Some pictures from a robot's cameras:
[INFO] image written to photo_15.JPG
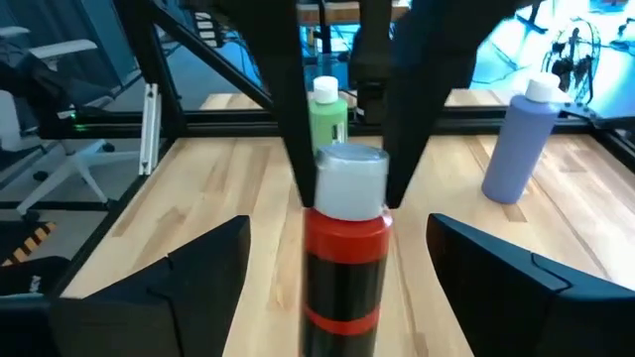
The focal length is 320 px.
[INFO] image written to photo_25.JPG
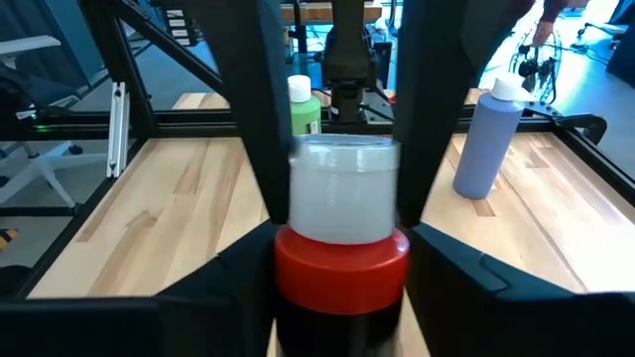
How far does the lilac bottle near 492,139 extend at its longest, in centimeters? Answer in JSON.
{"answer_cm": 16.2}

